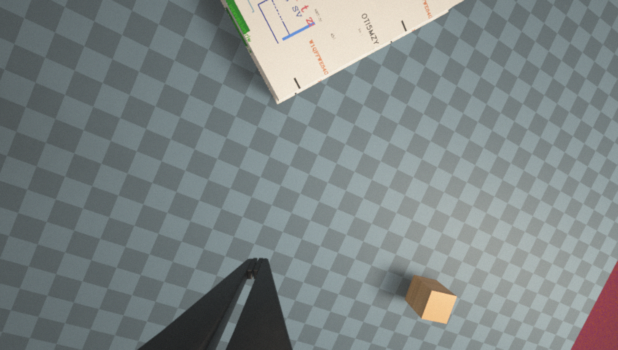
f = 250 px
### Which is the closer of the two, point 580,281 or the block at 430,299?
The block at 430,299, I think.

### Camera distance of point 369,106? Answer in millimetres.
Roughly 253 mm.

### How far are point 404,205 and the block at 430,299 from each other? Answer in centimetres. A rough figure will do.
That's roughly 10 cm.

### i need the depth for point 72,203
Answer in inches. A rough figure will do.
9 in, roughly.

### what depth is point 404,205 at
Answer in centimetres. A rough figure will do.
27 cm.

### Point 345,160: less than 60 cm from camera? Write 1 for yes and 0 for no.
1

